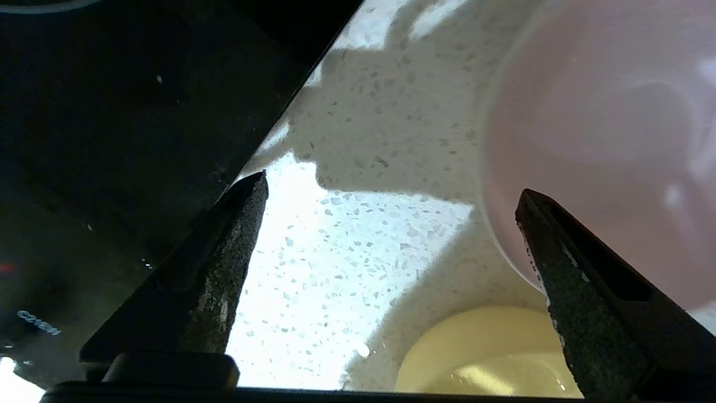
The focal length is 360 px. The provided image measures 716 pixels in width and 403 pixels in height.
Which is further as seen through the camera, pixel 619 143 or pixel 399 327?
pixel 399 327

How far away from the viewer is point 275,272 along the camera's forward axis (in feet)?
0.596

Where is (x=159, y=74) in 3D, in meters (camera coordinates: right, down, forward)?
(-0.081, -0.053, 0.145)

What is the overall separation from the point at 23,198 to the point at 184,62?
0.102 meters

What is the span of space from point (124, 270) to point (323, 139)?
0.119m

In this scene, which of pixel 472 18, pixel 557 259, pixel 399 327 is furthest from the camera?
pixel 399 327

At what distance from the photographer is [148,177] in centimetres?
16.1

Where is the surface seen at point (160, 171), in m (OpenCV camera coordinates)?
(-0.088, -0.016, 0.160)

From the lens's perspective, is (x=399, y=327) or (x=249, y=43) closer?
(x=249, y=43)

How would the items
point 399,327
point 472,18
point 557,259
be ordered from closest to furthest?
point 557,259
point 472,18
point 399,327

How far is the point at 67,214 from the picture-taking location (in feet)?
0.550

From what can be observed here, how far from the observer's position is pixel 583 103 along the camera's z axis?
5.91 inches

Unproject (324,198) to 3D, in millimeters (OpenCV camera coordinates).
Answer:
(-16, -4, 167)

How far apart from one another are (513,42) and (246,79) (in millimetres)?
107

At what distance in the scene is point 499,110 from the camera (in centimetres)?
15.0

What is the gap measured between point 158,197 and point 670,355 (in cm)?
18.0

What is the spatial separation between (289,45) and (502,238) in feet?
0.393

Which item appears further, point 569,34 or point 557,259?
point 569,34

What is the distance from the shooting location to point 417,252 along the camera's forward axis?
175 millimetres

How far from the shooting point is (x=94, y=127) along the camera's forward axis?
15.3 centimetres

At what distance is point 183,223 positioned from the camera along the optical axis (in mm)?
169

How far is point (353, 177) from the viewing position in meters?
0.163

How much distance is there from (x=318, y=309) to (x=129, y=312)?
12.9 centimetres
